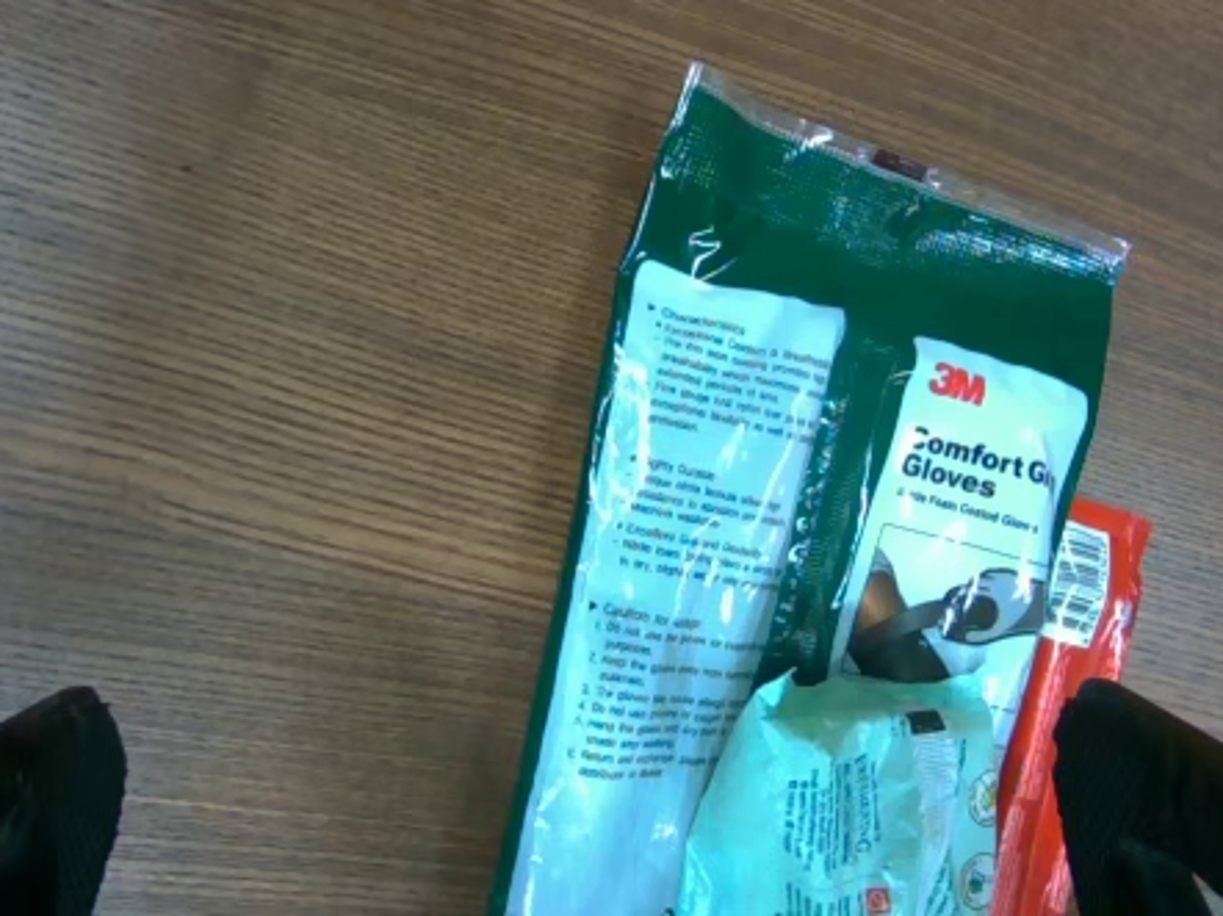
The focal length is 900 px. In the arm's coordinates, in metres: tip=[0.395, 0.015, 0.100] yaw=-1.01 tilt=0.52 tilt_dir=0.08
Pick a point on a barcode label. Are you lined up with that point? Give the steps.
Barcode label: pixel (1083, 552)
Where the gripper would land: (463, 570)
Offset right in the image ≈ 0.164 m
Offset up in the image ≈ 0.001 m
Image right, in the arm's axes = (cos(yaw), sin(yaw)) = (cos(-1.01), sin(-1.01)) = (0.532, -0.847)
Image up, in the arm's axes = (-sin(yaw), cos(yaw)) = (0.847, 0.532)
Move = offset right × image right + offset up × image up = 0.164 × (0.532, -0.847) + 0.001 × (0.847, 0.532) = (0.088, -0.138) m
Target = tip + move = (0.395, 0.015) + (0.088, -0.138) = (0.483, -0.123) m
Length of the move = √(0.088² + (-0.138)²) = 0.164 m
Lined up (within 0.02 m)? 0.164 ≥ 0.02, so no
